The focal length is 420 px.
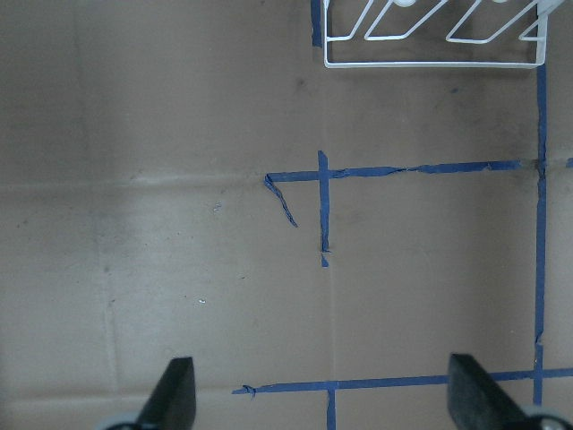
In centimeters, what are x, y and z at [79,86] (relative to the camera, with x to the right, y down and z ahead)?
(-22.2, -13.6, 44.0)

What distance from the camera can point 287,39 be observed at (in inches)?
17.21

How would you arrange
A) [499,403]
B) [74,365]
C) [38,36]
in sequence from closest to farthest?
[499,403] → [38,36] → [74,365]

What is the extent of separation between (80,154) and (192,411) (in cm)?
38.3

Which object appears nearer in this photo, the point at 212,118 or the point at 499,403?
the point at 499,403

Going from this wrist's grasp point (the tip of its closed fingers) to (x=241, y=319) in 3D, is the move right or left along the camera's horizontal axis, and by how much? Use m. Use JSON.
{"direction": "left", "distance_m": 0.065}

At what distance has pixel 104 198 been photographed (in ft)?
1.485

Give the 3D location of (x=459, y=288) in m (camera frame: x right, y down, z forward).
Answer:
(0.192, 0.082, 0.466)

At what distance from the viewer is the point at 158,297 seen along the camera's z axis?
46.5cm

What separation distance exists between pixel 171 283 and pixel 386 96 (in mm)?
311

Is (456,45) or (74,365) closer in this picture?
(456,45)

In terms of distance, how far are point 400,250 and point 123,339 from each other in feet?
1.072

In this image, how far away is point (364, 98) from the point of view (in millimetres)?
444

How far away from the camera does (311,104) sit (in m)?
0.444

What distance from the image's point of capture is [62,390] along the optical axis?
476mm

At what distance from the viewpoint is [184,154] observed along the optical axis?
44.9 cm

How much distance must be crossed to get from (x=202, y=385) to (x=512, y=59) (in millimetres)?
493

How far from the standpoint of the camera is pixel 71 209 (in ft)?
1.489

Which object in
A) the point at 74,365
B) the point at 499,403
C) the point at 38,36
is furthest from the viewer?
the point at 74,365

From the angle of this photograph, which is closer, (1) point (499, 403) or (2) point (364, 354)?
(1) point (499, 403)

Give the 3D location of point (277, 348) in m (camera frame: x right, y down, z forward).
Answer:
(-0.013, 0.152, 0.471)

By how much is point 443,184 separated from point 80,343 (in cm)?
44.2

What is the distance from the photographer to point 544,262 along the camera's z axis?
463mm

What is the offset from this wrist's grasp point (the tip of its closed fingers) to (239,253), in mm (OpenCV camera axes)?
(-66, -16, 300)

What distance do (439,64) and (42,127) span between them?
0.427m

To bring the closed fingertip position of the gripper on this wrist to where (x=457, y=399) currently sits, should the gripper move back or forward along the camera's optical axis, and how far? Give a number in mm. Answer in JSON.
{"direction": "back", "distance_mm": 23}

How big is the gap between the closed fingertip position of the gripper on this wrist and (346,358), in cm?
33.5
